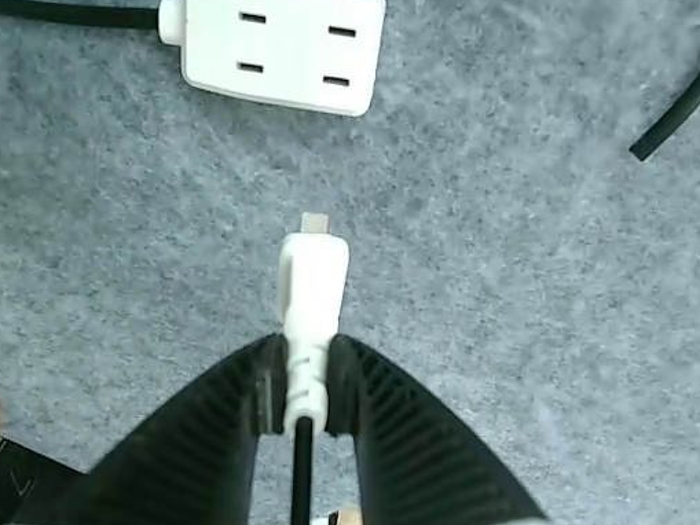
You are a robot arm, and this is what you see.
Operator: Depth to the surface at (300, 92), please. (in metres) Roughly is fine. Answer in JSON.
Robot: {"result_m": 0.17}
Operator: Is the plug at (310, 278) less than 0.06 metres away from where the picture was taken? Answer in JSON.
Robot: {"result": false}
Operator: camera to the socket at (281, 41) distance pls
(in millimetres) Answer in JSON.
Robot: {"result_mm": 163}
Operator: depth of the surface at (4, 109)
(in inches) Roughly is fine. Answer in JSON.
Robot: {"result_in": 8}
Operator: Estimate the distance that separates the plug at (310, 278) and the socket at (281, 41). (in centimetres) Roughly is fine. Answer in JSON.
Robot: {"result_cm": 7}
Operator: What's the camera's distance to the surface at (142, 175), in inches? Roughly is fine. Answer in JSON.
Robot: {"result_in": 8}
